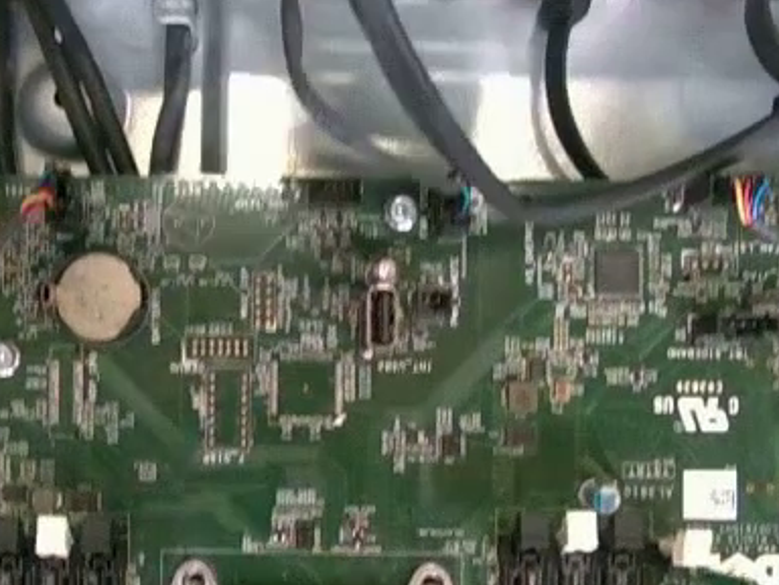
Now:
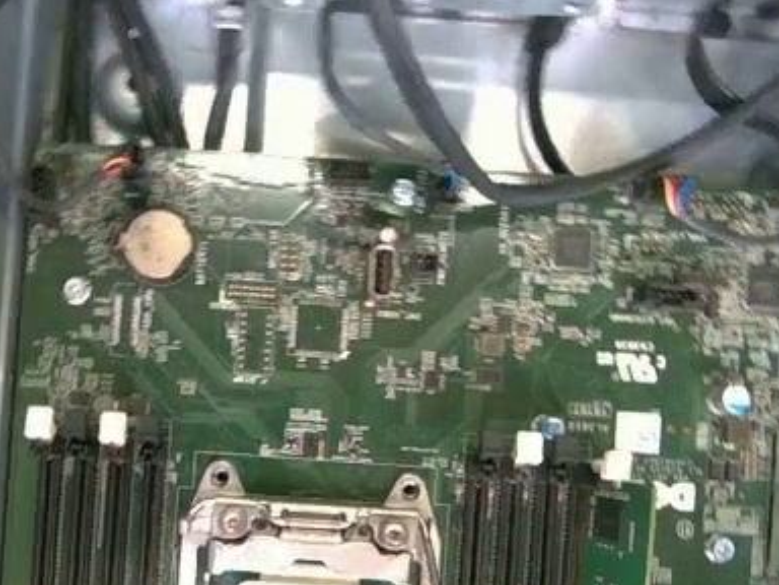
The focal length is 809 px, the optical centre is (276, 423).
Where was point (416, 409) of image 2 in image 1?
[433, 482]
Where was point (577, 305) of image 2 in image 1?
[625, 341]
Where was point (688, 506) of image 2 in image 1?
[778, 583]
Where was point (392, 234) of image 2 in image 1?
[390, 267]
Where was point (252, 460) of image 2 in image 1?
[233, 557]
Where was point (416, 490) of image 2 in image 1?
[439, 584]
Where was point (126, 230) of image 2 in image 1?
[58, 281]
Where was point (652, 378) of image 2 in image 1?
[723, 426]
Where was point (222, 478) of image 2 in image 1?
[196, 582]
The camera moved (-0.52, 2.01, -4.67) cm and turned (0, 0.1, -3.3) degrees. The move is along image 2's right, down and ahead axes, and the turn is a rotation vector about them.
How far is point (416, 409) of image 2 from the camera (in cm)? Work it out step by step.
In image 1: (433, 482)
Lens distortion: small
Corrected for the turn = (433, 482) rotated by (0, -0.1, 3.3) degrees = (428, 491)
Parallax in y = 491 - 409 = 82 px
Pixels from centre = 491 - 423 = 68 px
Depth = (focal length * move down - pixels from centre * move ahead) / parallax = (809 * 2.01 - 68 * (-4.67)) / 82 = (1626.09 - (-317.56)) / 82 = 1943.65 / 82 = 23.7 cm
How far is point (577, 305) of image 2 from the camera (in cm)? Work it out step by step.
In image 1: (625, 341)
Lens distortion: small
Corrected for the turn = (625, 341) rotated by (0, -0.1, 3.3) degrees = (627, 361)
Parallax in y = 361 - 305 = 56 px
Pixels from centre = 361 - 423 = -62 px
Depth = (focal length * move down - pixels from centre * move ahead) / parallax = (809 * 2.01 - (-62) * (-4.67)) / 56 = (1626.09 - 289.54) / 56 = 1336.55 / 56 = 23.9 cm
